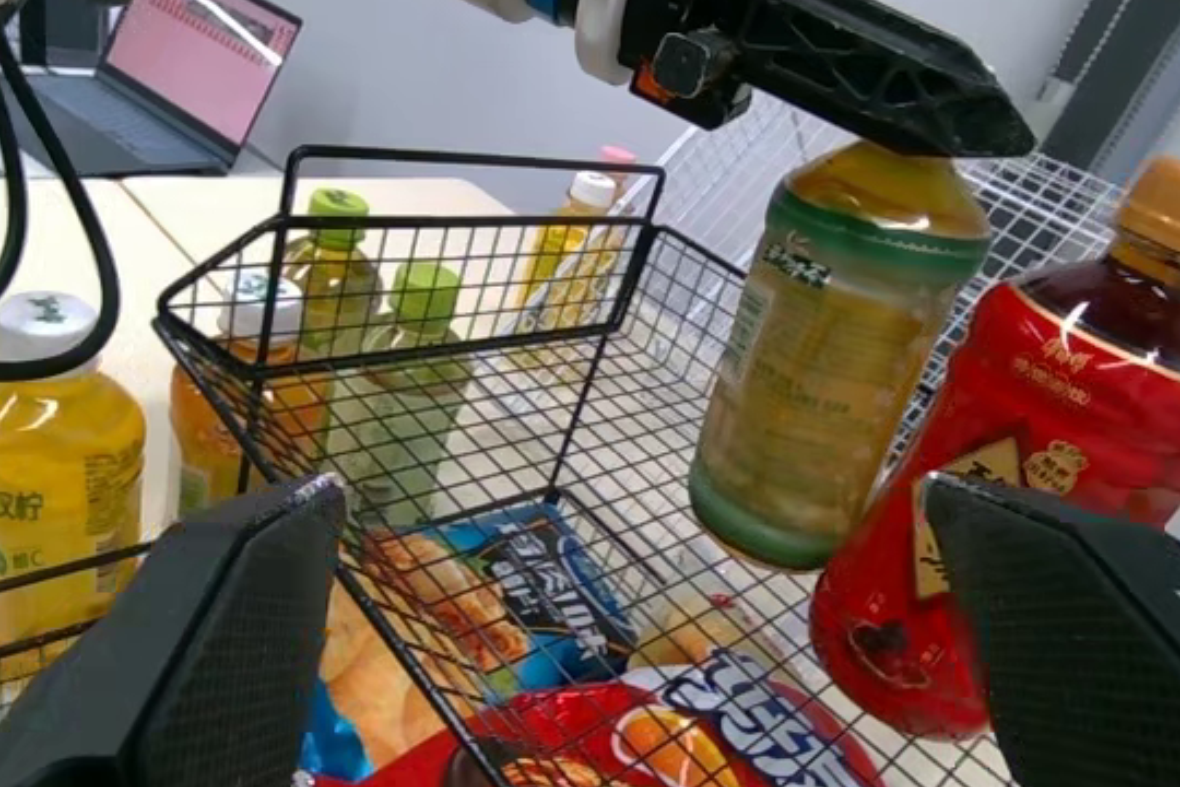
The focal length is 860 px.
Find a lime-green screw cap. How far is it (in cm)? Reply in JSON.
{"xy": [422, 287], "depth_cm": 39.3}
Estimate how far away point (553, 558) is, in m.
0.402
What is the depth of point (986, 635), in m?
0.092
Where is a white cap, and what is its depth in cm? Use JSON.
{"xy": [593, 189], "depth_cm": 60.5}
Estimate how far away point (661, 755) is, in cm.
29.7
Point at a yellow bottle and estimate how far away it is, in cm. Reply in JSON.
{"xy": [42, 455], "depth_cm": 28.5}
